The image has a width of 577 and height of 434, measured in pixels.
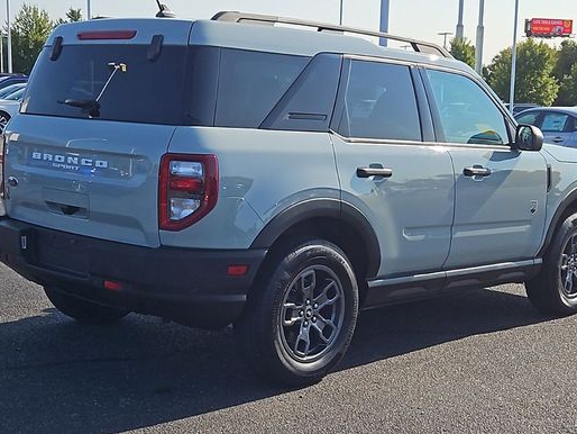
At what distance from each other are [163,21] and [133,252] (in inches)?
49.6

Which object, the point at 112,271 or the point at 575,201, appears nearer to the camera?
the point at 112,271

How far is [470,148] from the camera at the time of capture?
591 cm

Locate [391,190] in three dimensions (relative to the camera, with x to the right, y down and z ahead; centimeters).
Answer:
(62, -16, 526)

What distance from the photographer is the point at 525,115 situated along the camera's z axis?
654 inches

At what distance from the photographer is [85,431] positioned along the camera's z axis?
13.7 ft

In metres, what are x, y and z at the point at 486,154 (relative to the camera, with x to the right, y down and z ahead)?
(1.36, -0.43, 6.02)

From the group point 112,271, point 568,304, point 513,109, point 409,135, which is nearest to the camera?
point 112,271

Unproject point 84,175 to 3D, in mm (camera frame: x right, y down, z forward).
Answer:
(-1100, -221, 4713)

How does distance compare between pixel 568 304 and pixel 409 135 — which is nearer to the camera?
pixel 409 135

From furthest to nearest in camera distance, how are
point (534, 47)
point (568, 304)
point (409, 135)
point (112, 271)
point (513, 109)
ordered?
point (534, 47) → point (513, 109) → point (568, 304) → point (409, 135) → point (112, 271)

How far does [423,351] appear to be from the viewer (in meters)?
5.78

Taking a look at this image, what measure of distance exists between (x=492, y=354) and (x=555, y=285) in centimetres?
122

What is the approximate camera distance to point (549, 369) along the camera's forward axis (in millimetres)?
5441

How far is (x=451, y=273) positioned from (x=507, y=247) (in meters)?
0.65

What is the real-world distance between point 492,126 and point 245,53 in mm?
2273

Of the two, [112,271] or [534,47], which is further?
[534,47]

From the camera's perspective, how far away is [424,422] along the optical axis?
4495mm

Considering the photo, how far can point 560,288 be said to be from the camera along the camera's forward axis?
22.2 feet

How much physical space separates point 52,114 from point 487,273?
3.12m

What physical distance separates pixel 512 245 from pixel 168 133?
294 cm

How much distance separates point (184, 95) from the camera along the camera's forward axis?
4.52 meters

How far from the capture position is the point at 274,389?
492cm
